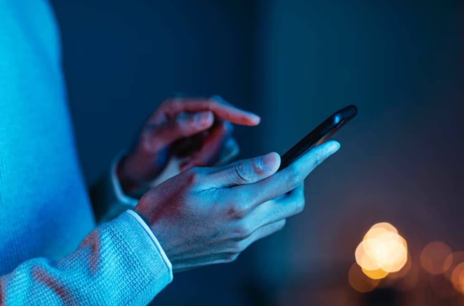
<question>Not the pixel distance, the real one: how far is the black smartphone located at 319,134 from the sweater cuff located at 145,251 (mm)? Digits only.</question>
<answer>186</answer>
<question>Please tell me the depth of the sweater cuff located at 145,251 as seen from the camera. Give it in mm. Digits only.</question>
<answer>469</answer>
